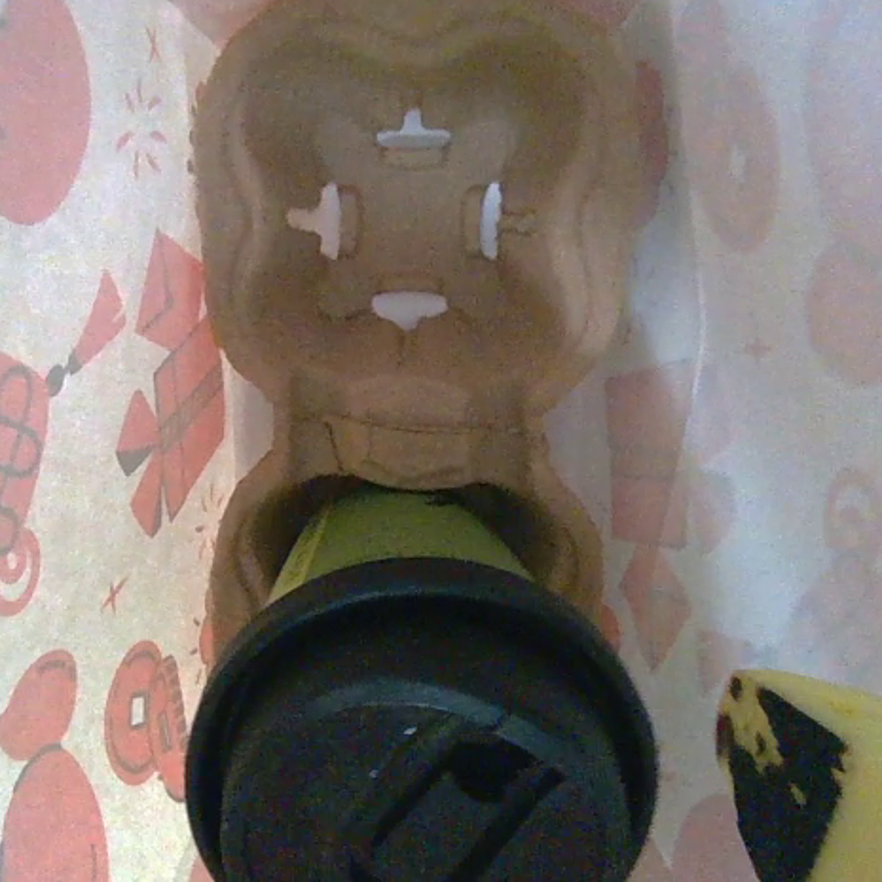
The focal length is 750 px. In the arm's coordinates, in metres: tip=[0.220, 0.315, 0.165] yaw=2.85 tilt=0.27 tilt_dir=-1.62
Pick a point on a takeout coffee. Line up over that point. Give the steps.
Takeout coffee: at (420, 731)
Where the gripper would land: (360, 588)
Offset right in the image ≈ 0.011 m
Offset up in the image ≈ -0.018 m
Image right, in the arm's axes = (cos(yaw), sin(yaw)) = (cos(2.85), sin(2.85)) = (-0.958, 0.287)
Image up, in the arm's axes = (-sin(yaw), cos(yaw)) = (-0.287, -0.958)
Move = offset right × image right + offset up × image up = 0.011 × (-0.958, 0.287) + (-0.018) × (-0.287, -0.958) = (-0.005, 0.020) m
New position = tip + move = (0.220, 0.315) + (-0.005, 0.020) = (0.215, 0.335) m
Distance to move = √((-0.005)² + 0.020²) = 0.021 m
Lined up already (within 0.02 m)? 0.021 ≥ 0.02, so no
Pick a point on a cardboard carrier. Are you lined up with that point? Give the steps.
Cardboard carrier: at (410, 257)
Where the gripper would land: (360, 588)
Offset right in the image ≈ 0.011 m
Offset up in the image ≈ 0.060 m
Image right, in the arm's axes = (cos(yaw), sin(yaw)) = (cos(2.85), sin(2.85)) = (-0.958, 0.287)
Image up, in the arm's axes = (-sin(yaw), cos(yaw)) = (-0.287, -0.958)
Move = offset right × image right + offset up × image up = 0.011 × (-0.958, 0.287) + 0.060 × (-0.287, -0.958) = (-0.028, -0.054) m
New position = tip + move = (0.220, 0.315) + (-0.028, -0.054) = (0.192, 0.261) m
Distance to move = √((-0.028)² + (-0.054)²) = 0.061 m
Lined up (within 0.02 m)? 0.061 ≥ 0.02, so no
